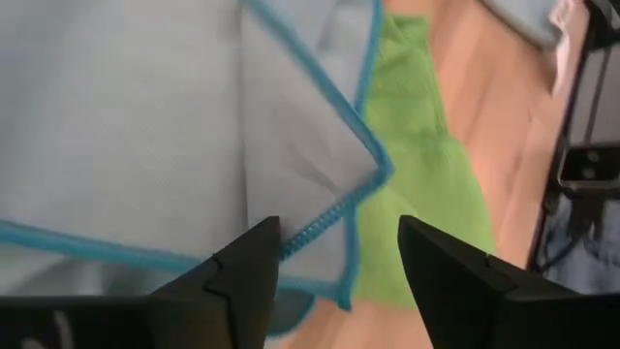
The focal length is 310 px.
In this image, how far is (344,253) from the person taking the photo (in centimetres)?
13.9

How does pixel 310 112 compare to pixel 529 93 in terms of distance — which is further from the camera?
pixel 529 93

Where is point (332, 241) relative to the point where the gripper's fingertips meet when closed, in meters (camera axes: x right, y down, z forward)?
(-0.001, 0.009, 0.029)

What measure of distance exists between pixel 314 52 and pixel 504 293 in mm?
150

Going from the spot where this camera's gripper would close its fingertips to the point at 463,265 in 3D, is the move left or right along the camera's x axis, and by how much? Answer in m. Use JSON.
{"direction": "right", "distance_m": 0.023}

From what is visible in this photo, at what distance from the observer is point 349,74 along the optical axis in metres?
0.174

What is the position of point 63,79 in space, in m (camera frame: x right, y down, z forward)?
(-0.094, -0.037, 0.116)

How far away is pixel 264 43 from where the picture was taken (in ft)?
0.502

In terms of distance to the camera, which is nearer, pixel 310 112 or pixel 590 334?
pixel 590 334

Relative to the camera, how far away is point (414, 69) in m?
0.212

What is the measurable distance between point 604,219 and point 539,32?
0.574ft

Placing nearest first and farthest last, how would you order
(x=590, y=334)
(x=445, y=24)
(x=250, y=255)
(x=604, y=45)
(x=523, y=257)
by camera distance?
(x=590, y=334)
(x=250, y=255)
(x=445, y=24)
(x=523, y=257)
(x=604, y=45)

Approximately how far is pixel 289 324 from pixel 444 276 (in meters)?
0.093

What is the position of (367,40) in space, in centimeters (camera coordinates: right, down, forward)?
(3.3, -8.1, 18.4)

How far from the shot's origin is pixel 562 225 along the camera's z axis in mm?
274

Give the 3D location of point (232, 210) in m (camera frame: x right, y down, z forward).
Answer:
(-0.035, 0.015, 0.140)

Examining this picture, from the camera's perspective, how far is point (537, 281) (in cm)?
6.2

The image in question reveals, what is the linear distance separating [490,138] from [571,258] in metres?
0.130

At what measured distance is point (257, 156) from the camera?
0.144 metres

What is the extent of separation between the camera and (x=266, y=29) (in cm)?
15.5

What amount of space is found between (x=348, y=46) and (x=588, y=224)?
25.1 cm

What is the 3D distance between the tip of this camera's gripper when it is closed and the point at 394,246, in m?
0.073

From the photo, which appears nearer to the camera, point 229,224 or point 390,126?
point 229,224

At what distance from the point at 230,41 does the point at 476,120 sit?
205 mm

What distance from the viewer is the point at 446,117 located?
0.792 ft

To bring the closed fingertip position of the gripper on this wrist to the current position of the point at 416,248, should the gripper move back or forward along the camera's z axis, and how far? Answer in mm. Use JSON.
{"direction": "back", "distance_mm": 18}

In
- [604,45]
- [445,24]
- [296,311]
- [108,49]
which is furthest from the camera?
[604,45]
